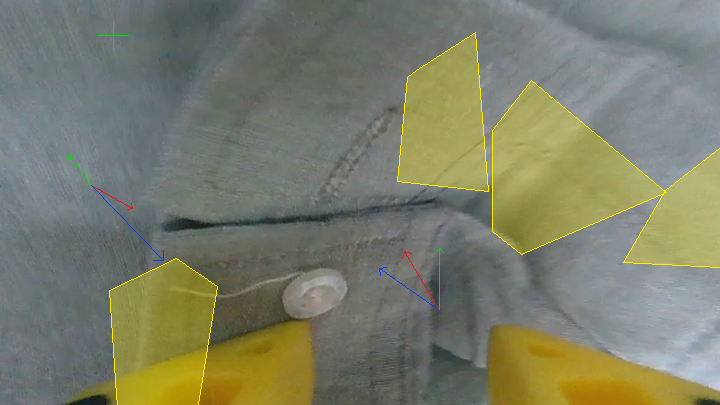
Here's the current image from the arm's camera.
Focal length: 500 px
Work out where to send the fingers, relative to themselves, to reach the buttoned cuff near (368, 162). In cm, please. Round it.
left 1, up 3, forward 1
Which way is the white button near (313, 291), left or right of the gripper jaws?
left
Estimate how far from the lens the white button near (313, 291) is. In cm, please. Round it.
9
